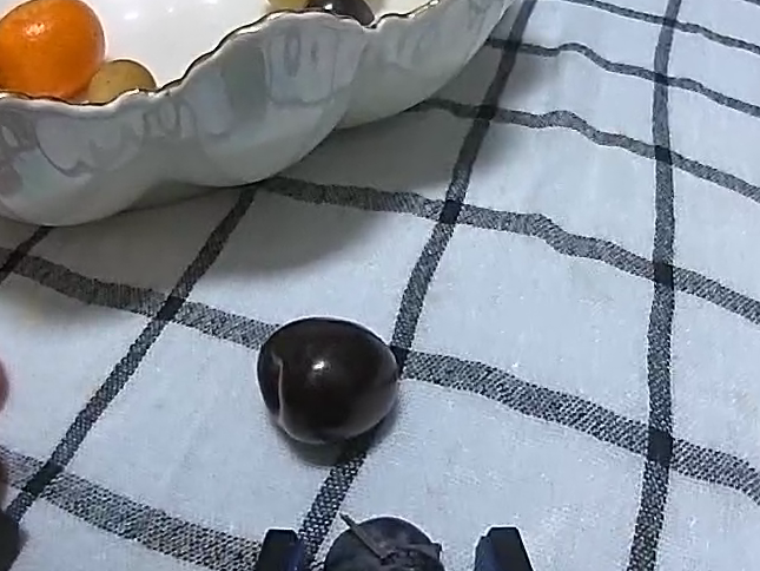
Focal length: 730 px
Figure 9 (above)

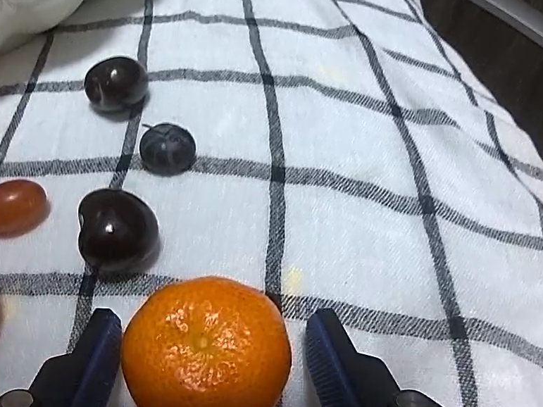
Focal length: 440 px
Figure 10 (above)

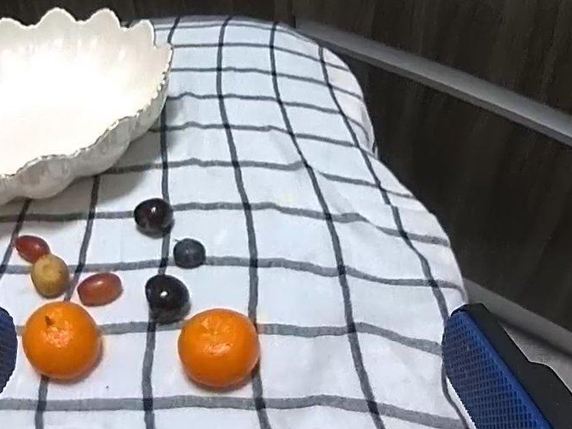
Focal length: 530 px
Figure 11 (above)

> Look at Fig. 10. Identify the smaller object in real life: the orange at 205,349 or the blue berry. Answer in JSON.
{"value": "blue berry"}
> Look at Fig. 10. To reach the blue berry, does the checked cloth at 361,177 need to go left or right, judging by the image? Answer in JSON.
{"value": "left"}
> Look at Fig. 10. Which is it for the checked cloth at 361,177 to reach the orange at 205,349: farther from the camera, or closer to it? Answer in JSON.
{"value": "closer"}
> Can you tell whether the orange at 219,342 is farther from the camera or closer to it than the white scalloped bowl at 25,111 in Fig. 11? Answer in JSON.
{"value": "closer"}
